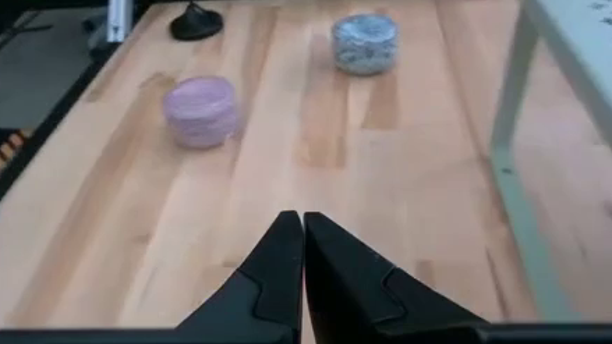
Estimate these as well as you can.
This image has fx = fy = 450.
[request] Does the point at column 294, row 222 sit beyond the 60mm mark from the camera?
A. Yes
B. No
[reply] A
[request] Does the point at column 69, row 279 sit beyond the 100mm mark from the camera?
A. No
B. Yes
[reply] B
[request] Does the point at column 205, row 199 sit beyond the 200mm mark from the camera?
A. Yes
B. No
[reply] A
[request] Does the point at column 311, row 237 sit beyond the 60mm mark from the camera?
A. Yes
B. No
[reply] A
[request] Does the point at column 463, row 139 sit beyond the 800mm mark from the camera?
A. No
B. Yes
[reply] A
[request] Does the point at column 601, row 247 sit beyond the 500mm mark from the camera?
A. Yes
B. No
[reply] B
